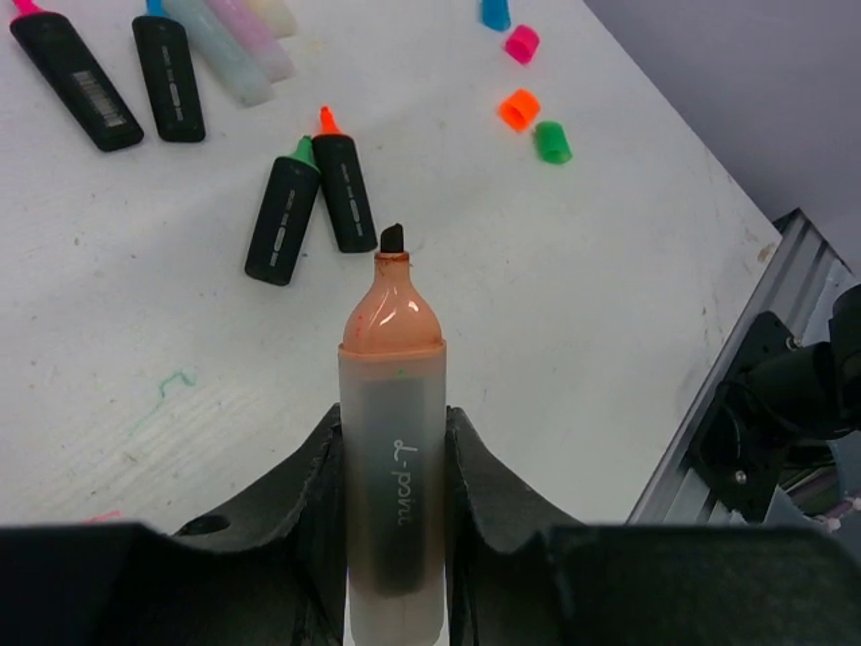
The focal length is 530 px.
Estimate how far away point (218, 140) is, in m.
0.30
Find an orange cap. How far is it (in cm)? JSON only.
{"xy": [521, 106], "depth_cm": 41.9}
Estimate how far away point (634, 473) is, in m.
0.34
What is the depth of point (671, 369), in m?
0.40
